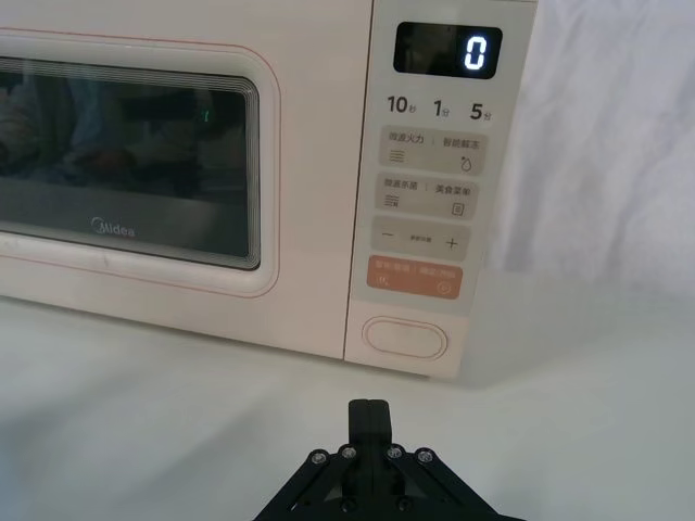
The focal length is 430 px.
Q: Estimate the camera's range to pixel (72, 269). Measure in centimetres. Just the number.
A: 33.1
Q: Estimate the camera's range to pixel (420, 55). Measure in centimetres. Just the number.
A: 22.1
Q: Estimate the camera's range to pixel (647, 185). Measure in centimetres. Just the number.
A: 52.2
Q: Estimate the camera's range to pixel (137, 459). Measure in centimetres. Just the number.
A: 23.8
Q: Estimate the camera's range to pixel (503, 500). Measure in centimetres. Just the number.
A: 23.4
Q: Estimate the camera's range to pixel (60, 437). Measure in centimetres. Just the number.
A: 24.7
